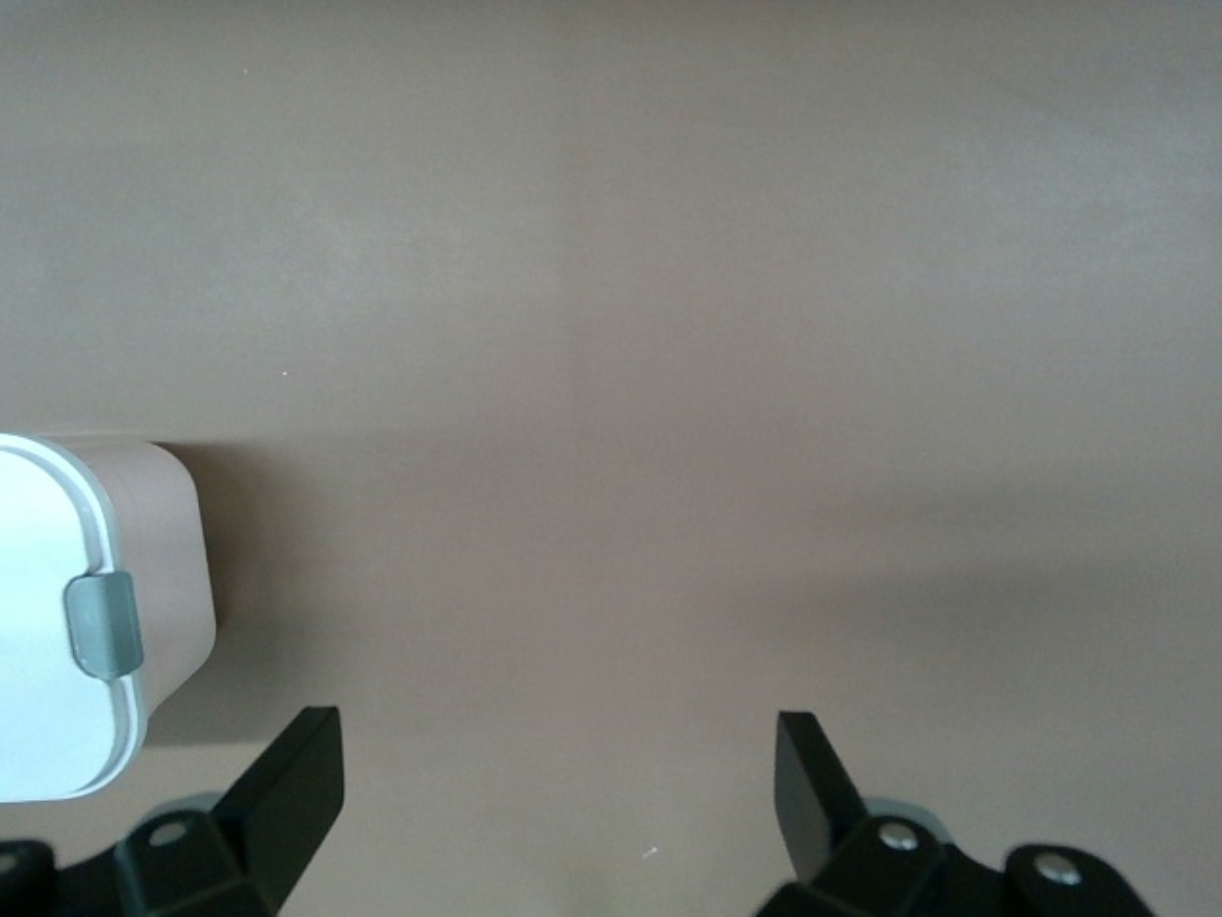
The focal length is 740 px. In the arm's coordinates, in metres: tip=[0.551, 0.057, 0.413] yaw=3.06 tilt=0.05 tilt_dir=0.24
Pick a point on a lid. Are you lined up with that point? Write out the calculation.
Lid: pixel (69, 625)
Going straight down, the gripper lands at: (622, 468)
Gap right in the picture ≈ -0.328 m
Gap up in the picture ≈ -0.070 m
Picture right, in the arm's axes = (cos(yaw), sin(yaw)) = (cos(3.06), sin(3.06)) = (-0.997, 0.082)
Picture up, in the arm's axes = (-sin(yaw), cos(yaw)) = (-0.082, -0.997)
Move = gap right × picture right + gap up × picture up = -0.328 × (-0.997, 0.082) + (-0.070) × (-0.082, -0.997) = (0.333, 0.043) m
Goal = tip + move = (0.551, 0.057) + (0.333, 0.043) = (0.884, 0.100) m
Distance to move = √(0.333² + 0.043²) = 0.336 m
Lined up (within 0.02 m)? 0.336 ≥ 0.02, so no
